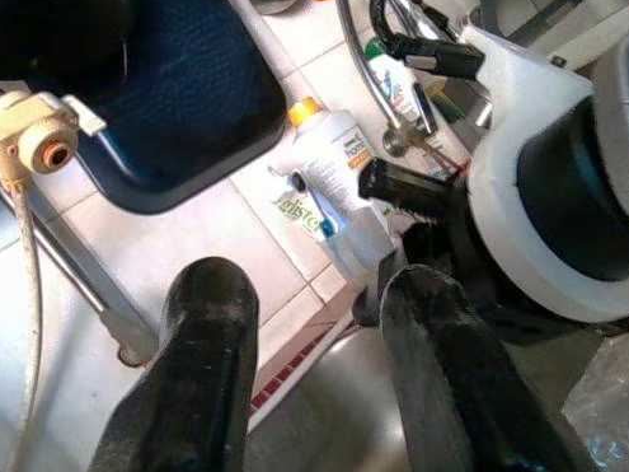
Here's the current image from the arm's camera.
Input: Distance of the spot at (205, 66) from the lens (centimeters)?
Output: 59.4
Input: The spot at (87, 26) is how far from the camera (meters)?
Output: 0.455
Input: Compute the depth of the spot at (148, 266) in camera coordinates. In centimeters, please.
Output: 55.8
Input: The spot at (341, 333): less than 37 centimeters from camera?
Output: no
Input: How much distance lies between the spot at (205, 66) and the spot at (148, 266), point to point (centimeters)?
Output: 23.9
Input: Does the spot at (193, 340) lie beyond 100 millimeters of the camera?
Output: no
